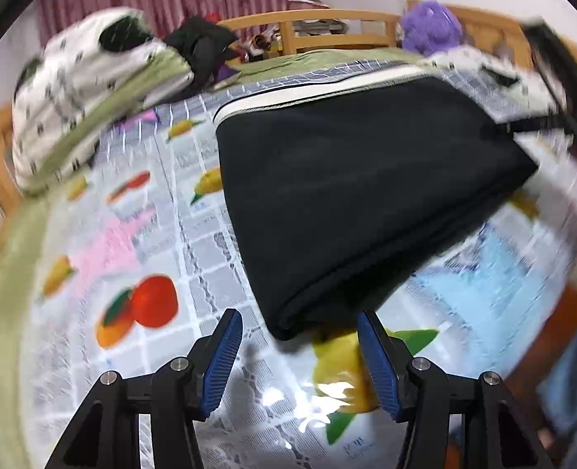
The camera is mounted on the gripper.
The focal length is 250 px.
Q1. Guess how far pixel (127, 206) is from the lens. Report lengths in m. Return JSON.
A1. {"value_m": 0.28}

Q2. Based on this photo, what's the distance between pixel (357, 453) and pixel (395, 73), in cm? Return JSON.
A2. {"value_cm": 39}

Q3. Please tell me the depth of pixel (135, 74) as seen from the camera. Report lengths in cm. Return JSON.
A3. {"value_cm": 48}

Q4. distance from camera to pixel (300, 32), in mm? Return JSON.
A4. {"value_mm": 1570}

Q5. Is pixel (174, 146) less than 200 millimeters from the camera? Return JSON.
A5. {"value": false}

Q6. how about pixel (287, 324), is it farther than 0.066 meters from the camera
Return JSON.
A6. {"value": true}

